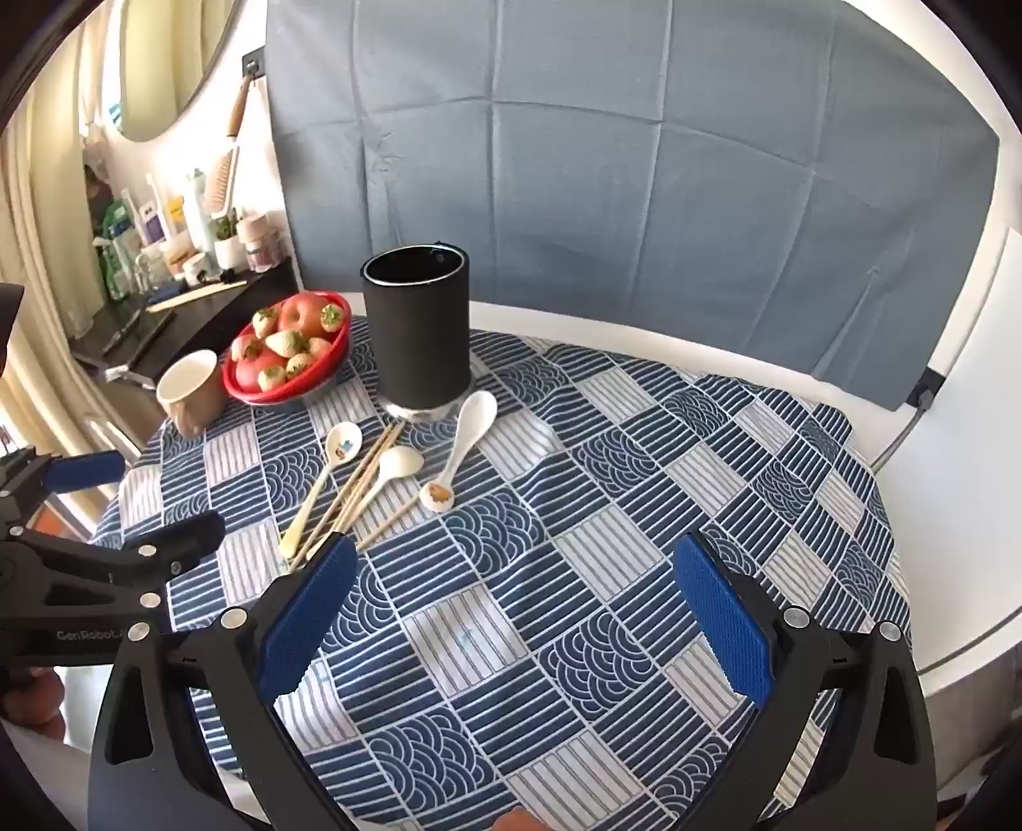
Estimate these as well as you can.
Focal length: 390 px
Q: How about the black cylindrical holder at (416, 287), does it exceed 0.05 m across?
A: Yes.
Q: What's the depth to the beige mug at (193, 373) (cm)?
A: The beige mug at (193, 373) appears at a camera distance of 38.7 cm.
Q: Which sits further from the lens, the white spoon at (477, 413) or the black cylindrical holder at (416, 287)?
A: Ranking the black cylindrical holder at (416, 287) and the white spoon at (477, 413) by depth, the farther comes out as the white spoon.
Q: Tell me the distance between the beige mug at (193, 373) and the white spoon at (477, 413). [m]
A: A string stretched from the beige mug at (193, 373) to the white spoon at (477, 413) would measure 0.384 m.
